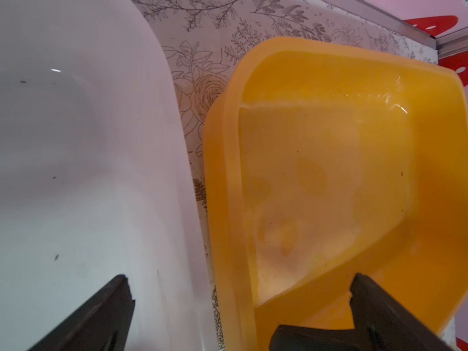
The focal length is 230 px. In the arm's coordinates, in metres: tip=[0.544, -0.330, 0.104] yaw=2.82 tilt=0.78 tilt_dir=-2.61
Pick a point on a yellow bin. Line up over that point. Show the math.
Yellow bin: pixel (339, 167)
Going straight down, the gripper lands at: (185, 236)
Error right in the picture: about 0.165 m
Error up in the picture: about 0.045 m
Picture right, in the arm's axes = (cos(yaw), sin(yaw)) = (cos(2.82), sin(2.82)) = (-0.949, 0.316)
Picture up, in the arm's axes = (-sin(yaw), cos(yaw)) = (-0.316, -0.949)
Move = error right * picture right + error up * picture up = 0.165 * (-0.949, 0.316) + 0.045 * (-0.316, -0.949) = (-0.171, 0.009) m
Target = tip + move = (0.544, -0.330) + (-0.171, 0.009) = (0.373, -0.321) m
Distance to move = sqrt((-0.171)^2 + 0.009^2) = 0.171 m
Lined up before the move (within 0.02 m)? 0.171 >= 0.02, so no
